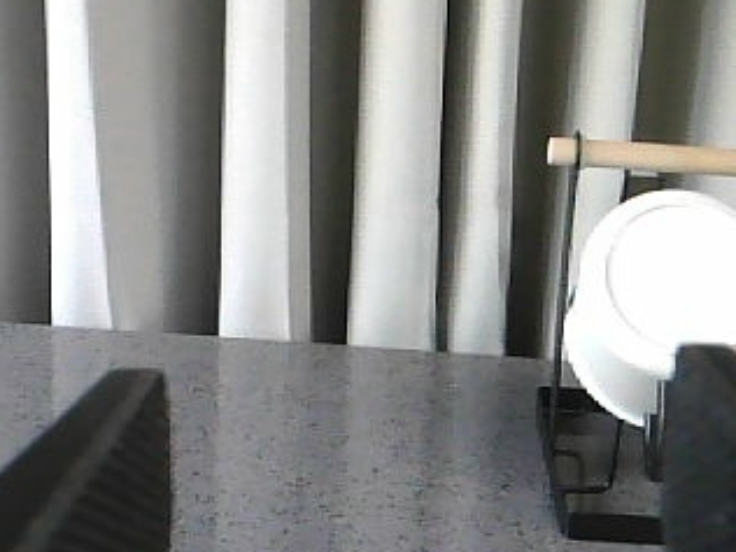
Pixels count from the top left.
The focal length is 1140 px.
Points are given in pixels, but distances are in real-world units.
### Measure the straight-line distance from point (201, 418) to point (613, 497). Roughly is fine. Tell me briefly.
roughly 23 cm

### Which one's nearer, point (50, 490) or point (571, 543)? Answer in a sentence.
It's point (50, 490).

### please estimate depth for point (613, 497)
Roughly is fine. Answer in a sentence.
It's about 57 cm away.

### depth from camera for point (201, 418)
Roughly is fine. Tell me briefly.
66 cm, roughly.

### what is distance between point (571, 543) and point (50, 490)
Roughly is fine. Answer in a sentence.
That's roughly 49 cm.

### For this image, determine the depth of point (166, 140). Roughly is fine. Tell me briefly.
Depth: 72 cm.

